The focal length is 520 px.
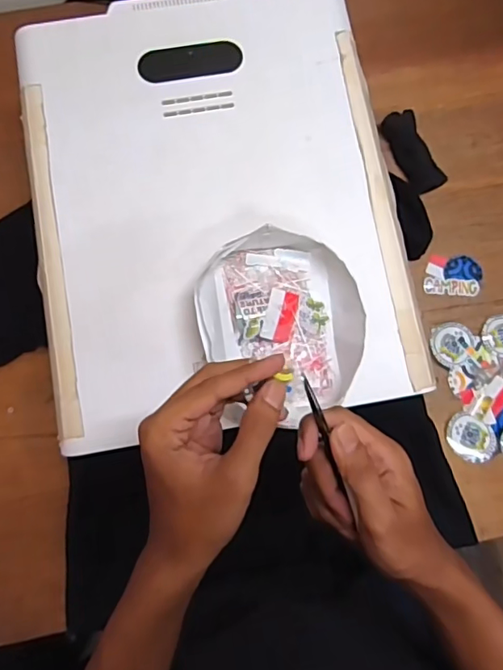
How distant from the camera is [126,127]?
1.896ft

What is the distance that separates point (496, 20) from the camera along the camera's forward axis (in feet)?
2.671

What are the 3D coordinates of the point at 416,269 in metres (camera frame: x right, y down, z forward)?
(0.234, -0.095, 0.749)

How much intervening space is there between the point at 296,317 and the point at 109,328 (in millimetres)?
201

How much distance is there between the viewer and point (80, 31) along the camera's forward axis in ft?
1.934

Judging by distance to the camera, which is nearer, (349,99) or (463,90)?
(349,99)

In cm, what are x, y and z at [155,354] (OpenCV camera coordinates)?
(-10.4, 2.0, 56.0)

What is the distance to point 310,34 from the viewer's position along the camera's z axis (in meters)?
0.600

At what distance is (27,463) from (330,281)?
0.464 meters

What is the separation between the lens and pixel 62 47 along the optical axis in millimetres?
585

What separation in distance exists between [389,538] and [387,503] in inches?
0.92

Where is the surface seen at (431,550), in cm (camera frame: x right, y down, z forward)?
(11.8, 14.2, 36.0)

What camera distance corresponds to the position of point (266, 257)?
1.842ft

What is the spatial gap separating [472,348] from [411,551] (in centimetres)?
45.4

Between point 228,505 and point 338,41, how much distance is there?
55.0 cm

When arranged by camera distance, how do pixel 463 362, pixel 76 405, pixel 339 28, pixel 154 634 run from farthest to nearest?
1. pixel 463 362
2. pixel 339 28
3. pixel 76 405
4. pixel 154 634

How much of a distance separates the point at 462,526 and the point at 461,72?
0.666 metres

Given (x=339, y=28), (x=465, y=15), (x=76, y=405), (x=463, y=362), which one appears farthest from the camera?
(x=465, y=15)

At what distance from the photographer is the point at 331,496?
0.367 m

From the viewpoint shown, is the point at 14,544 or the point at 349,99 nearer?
the point at 349,99

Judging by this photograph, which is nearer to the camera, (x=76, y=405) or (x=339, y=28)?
(x=76, y=405)

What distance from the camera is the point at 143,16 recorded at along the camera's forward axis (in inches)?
23.71

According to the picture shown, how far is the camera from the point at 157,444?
1.055ft
